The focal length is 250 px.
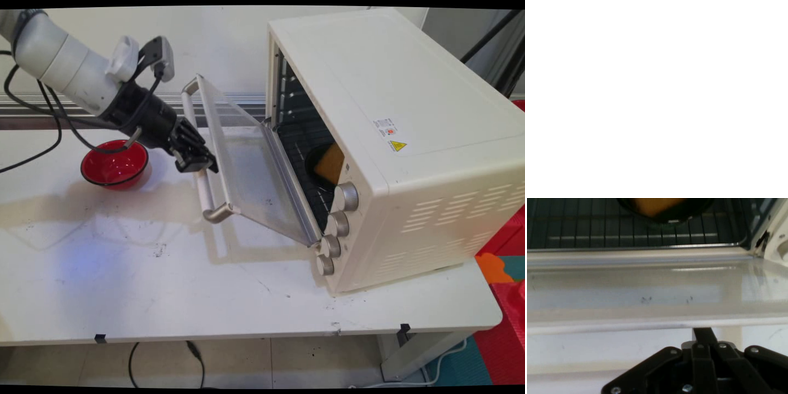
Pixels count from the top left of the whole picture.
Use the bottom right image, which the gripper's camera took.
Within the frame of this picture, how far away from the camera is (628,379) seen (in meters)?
0.109

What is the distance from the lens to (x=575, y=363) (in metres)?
0.374

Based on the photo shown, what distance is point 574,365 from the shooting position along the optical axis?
37.3 centimetres

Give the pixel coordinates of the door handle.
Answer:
[608, 325]

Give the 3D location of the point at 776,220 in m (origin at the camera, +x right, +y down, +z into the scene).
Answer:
(0.140, -0.088, 0.293)

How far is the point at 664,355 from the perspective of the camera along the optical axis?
129 mm

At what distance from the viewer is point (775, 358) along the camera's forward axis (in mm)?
126

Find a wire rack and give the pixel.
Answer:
(588,227)

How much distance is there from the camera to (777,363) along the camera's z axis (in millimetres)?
124

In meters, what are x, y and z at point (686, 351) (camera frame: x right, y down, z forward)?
(0.016, 0.031, 0.137)

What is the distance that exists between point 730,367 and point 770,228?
9.94 inches

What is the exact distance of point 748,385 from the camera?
0.098 metres

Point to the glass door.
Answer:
[650,291]

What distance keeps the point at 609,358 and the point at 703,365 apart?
11.32 inches

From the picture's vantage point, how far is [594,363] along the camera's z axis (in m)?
0.374
